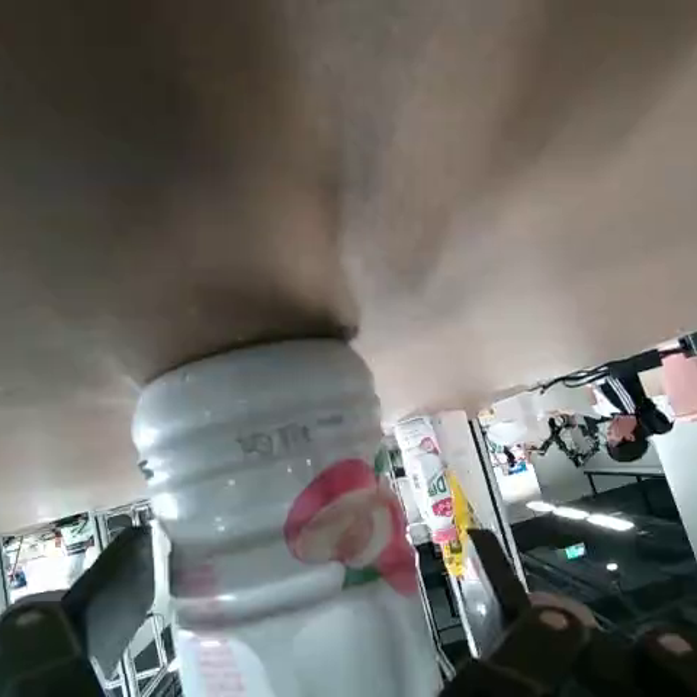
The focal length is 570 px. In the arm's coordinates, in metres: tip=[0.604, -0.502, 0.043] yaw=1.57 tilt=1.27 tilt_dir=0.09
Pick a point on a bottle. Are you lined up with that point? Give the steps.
Bottle: pixel (267, 524)
Going straight down, the gripper lands at: (268, 370)
Error right in the picture ≈ -0.005 m
Error up in the picture ≈ 0.040 m (measured in the arm's xy plane; from this camera angle, the point appears below the landing spot)
Picture right, in the arm's axes = (cos(yaw), sin(yaw)) = (cos(1.57), sin(1.57)) = (0.001, 1.000)
Picture up, in the arm's axes = (-sin(yaw), cos(yaw)) = (-1.000, 0.001)
Move = error right × picture right + error up × picture up = -0.005 × (0.001, 1.000) + 0.040 × (-1.000, 0.001) = (-0.040, -0.005) m
Target = tip + move = (0.604, -0.502) + (-0.040, -0.005) = (0.564, -0.507) m
Length of the move = √((-0.040)² + (-0.005)²) = 0.040 m
Lined up (within 0.02 m)? 0.040 ≥ 0.02, so no
